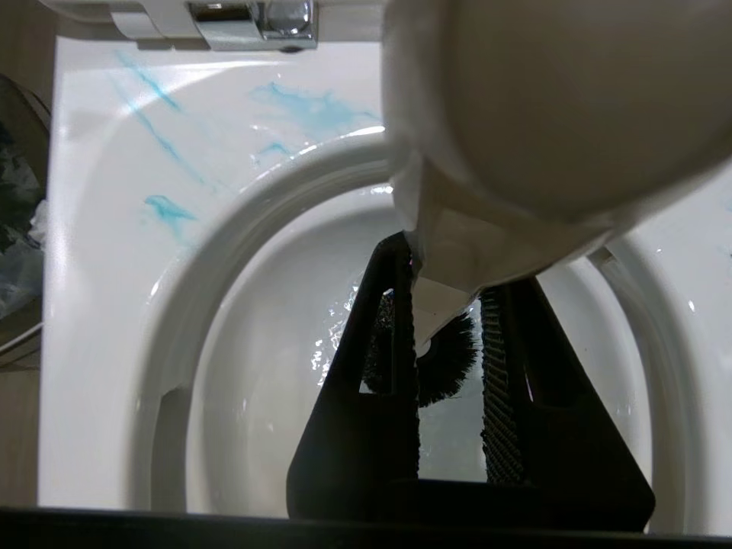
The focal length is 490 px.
Query: Q: distance between point (x=710, y=254) and the cleaner at (x=162, y=138), in mm?
Result: 286
Query: Depth estimate for the cleaner at (x=162, y=138), please. In mm, please.
Result: 266
Query: Which lies at the greater depth: point (x=264, y=244) or point (x=710, y=254)?
Result: point (x=264, y=244)
Query: In this picture, how far from the camera is point (x=249, y=126), in mm?
Result: 262
Query: Measure how far point (x=685, y=261) and point (x=123, y=489) are from each other. In mm, please.
Result: 298
Query: Distance, point (x=193, y=433) to point (x=593, y=306), in mm?
Result: 261
